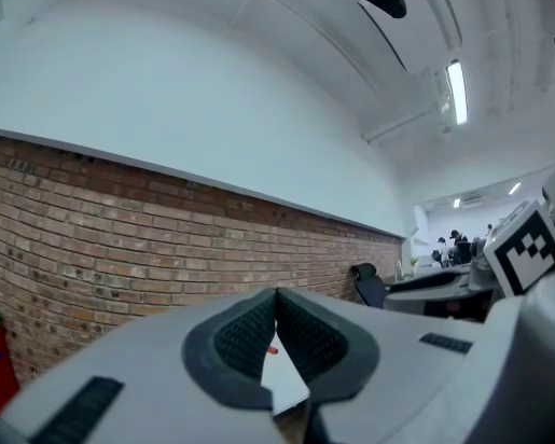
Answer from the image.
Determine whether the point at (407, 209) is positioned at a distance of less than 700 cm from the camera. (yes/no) Yes
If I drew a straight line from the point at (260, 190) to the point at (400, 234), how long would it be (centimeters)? About 278.1 cm
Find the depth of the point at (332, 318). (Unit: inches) About 2.8 in
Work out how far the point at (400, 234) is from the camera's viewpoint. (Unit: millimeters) About 2464 mm
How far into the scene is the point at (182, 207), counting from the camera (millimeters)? About 724 mm
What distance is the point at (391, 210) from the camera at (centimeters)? About 227.8 cm
